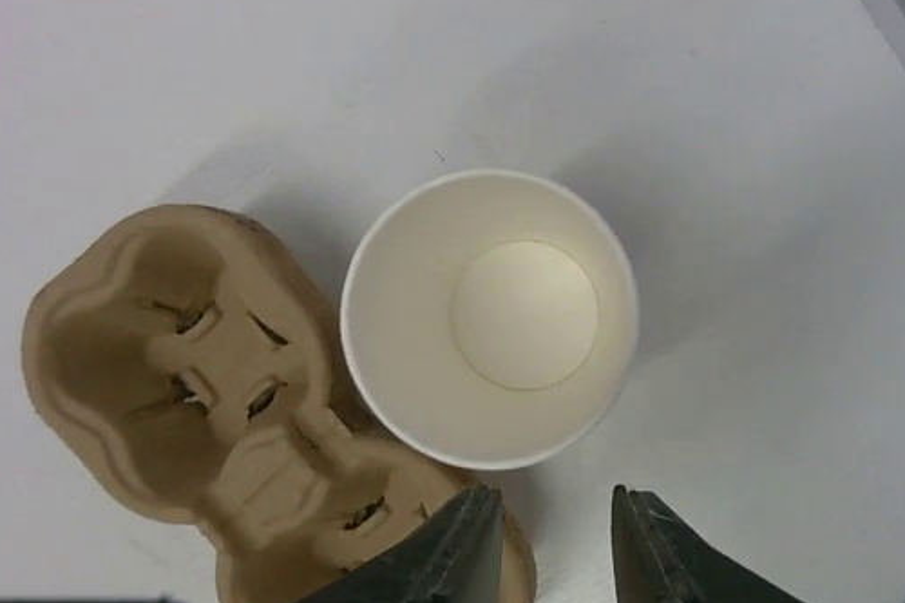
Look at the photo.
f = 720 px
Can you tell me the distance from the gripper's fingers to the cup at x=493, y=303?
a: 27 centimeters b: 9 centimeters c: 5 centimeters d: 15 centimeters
d
